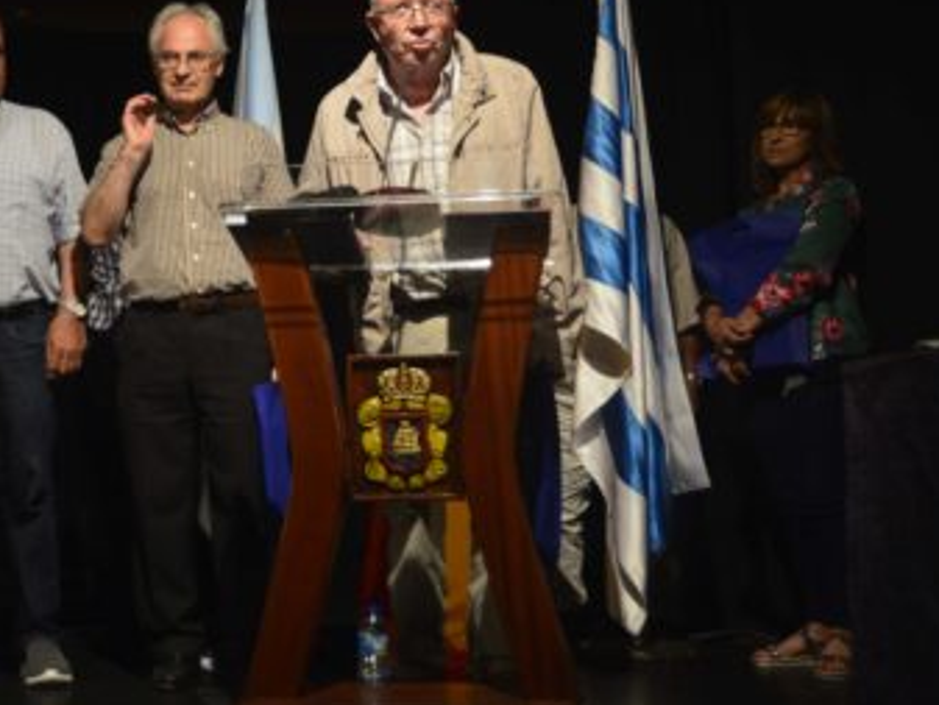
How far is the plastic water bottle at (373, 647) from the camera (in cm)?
351.8
